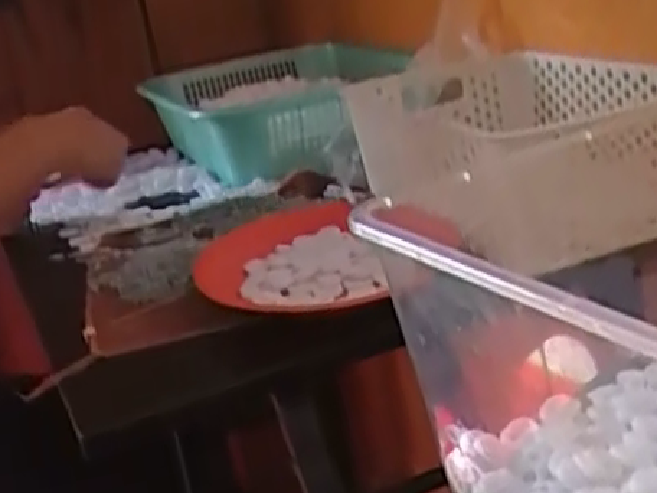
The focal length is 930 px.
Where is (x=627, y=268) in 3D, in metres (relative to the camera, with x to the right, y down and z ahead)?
(0.209, 0.016, 0.646)

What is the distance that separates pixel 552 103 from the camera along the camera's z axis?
0.920m

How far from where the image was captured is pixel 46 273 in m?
0.890

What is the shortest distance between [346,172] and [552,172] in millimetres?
310

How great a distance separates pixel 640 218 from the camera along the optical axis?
0.705 m

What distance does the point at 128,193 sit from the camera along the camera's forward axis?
1.091 metres

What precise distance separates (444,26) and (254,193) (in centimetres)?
27.7

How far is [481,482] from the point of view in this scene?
42.0 cm

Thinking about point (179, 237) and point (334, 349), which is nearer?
point (334, 349)

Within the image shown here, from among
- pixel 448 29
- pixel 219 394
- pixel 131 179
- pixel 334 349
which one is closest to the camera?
pixel 219 394

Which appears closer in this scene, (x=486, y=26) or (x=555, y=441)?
(x=555, y=441)

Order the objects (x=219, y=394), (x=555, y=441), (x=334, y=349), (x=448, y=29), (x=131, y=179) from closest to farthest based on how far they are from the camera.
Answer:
(x=555, y=441) < (x=219, y=394) < (x=334, y=349) < (x=448, y=29) < (x=131, y=179)

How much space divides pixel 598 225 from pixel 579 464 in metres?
0.315

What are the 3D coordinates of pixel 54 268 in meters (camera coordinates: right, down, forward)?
(-0.256, 0.021, 0.878)

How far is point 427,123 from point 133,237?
0.314m

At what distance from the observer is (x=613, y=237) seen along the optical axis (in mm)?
708

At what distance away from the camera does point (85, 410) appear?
677 mm

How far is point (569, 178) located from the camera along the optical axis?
0.650 meters

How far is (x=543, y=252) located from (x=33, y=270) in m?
0.481

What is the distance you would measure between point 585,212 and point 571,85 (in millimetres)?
251

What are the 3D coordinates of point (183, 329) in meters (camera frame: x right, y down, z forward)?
(-0.102, 0.058, 0.659)

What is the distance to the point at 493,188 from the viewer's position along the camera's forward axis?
66.5cm

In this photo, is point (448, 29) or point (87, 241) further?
point (448, 29)
